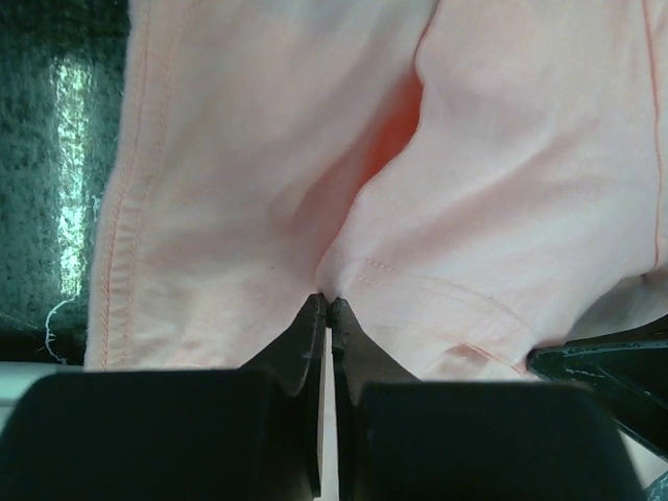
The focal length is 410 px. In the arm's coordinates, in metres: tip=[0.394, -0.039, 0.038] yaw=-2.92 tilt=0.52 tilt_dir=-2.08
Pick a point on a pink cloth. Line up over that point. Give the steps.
Pink cloth: at (446, 166)
Spot straight below the gripper: (312, 278)
Gap right in the picture ≈ 0.054 m
Gap up in the picture ≈ 0.043 m
Picture right, in the arm's axes = (cos(yaw), sin(yaw)) = (cos(-2.92), sin(-2.92)) = (-0.976, -0.220)
Picture up, in the arm's axes = (-sin(yaw), cos(yaw)) = (0.220, -0.976)
Move = gap right · picture right + gap up · picture up = 0.054 · (-0.976, -0.220) + 0.043 · (0.220, -0.976) = (-0.043, -0.054) m
Target = tip + move = (0.394, -0.039) + (-0.043, -0.054) = (0.351, -0.093) m
Length of the move = √((-0.043)² + (-0.054)²) = 0.069 m
Lined up to begin with (within 0.02 m)? 0.069 ≥ 0.02, so no
